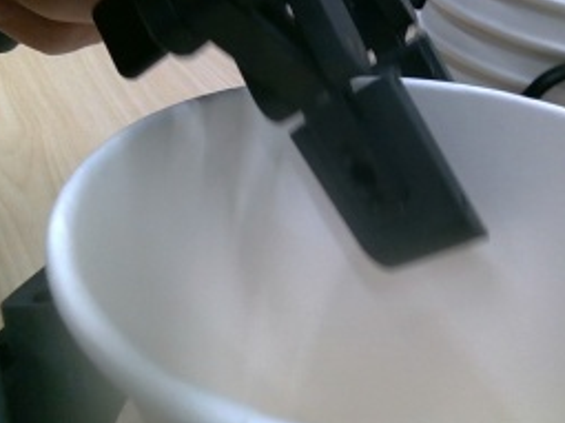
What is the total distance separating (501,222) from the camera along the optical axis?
3.54 inches

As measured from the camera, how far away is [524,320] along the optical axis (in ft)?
0.288

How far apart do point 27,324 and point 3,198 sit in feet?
0.653

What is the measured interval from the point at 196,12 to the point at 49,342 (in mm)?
49

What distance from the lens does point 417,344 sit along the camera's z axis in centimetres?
9.9

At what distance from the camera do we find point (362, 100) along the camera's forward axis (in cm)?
8.1

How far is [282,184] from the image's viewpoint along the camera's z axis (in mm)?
97

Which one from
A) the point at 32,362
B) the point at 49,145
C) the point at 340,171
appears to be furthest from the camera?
the point at 49,145

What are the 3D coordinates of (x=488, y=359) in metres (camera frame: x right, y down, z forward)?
(0.040, 0.029, 0.092)

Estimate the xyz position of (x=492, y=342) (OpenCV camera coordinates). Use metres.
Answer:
(0.041, 0.026, 0.091)

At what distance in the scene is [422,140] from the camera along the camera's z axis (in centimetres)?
8.2

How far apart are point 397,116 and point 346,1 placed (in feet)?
0.201

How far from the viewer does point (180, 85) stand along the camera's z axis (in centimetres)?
35.5

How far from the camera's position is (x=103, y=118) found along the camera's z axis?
305 millimetres

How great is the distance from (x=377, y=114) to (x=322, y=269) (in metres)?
0.035

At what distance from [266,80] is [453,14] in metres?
0.128

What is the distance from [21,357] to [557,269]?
8.7cm

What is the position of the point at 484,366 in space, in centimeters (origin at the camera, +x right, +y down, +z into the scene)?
(4.0, 3.1, 9.2)

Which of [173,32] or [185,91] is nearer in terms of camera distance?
[173,32]

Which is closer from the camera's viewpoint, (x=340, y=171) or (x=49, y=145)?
(x=340, y=171)

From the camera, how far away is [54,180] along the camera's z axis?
0.837 feet

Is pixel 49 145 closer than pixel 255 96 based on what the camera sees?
No

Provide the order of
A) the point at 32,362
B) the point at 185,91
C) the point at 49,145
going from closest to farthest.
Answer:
the point at 32,362, the point at 49,145, the point at 185,91
